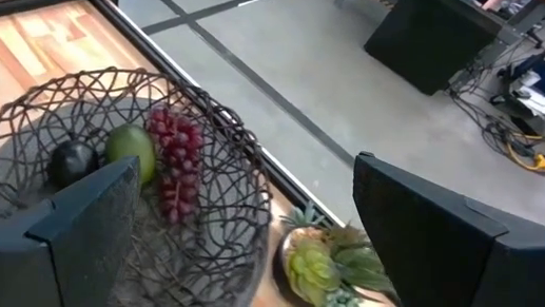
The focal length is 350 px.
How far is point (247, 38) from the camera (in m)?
2.295
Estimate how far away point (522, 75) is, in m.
2.583
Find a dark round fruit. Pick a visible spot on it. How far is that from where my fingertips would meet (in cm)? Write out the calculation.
Where the fingertips would meet: pixel (255, 175), depth: about 10.9 cm
Dark round fruit: pixel (72, 161), depth: about 38.9 cm
Ahead = object depth - fingertip depth = 38.9 - 10.9 = 28.0 cm
Right of the fingertips: about -18.0 cm
Down from the fingertips: about 3.3 cm
Straight-line distance = sqrt(ahead^2 + right^2 + down^2) = sqrt(28.0^2 + (-18.0)^2 + 3.3^2) = 33.4 cm
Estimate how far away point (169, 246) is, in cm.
40.7
